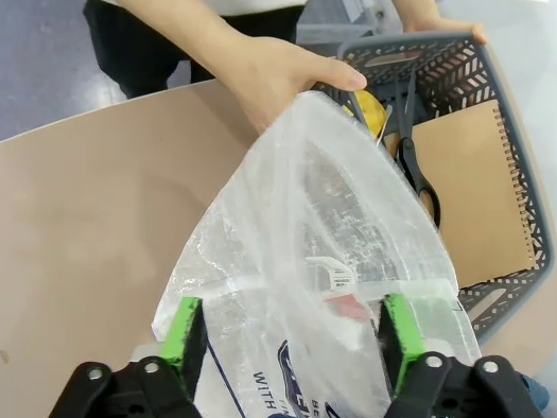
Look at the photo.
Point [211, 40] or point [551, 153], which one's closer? point [211, 40]
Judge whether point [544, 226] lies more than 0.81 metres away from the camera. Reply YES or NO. NO
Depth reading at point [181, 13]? 0.262 metres
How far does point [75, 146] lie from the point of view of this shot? 0.334 metres
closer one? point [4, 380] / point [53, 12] point [4, 380]
